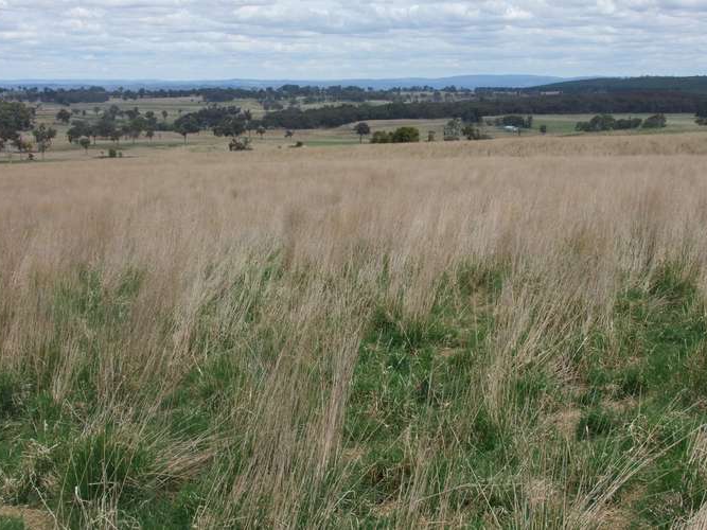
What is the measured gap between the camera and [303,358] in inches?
143

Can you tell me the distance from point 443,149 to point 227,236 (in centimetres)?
2919

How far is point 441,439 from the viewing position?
128 inches

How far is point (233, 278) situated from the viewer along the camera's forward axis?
569cm

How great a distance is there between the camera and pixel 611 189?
10.5 metres

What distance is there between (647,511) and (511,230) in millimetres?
4939

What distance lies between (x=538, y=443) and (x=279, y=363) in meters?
1.27

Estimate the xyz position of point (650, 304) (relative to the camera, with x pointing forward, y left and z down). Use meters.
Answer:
(5.21, -2.24, 0.30)

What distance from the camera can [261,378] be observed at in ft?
11.0

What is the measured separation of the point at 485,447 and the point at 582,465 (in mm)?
480

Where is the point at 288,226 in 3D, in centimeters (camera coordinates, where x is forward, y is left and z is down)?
(874, 81, -49)

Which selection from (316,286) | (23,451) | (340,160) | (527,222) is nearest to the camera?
(23,451)

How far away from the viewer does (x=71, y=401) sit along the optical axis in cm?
376

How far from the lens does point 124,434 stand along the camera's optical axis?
311 cm

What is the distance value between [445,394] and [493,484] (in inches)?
39.0

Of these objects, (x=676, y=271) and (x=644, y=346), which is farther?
(x=676, y=271)

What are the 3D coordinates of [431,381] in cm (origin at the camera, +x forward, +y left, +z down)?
(395, -45, 66)

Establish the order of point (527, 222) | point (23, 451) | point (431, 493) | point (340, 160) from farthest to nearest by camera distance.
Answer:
point (340, 160), point (527, 222), point (23, 451), point (431, 493)

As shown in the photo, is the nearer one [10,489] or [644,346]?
[10,489]

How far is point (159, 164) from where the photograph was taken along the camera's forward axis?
2773 centimetres

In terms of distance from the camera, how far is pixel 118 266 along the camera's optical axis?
621cm

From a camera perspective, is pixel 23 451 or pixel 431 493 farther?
pixel 23 451

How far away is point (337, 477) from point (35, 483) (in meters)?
1.32
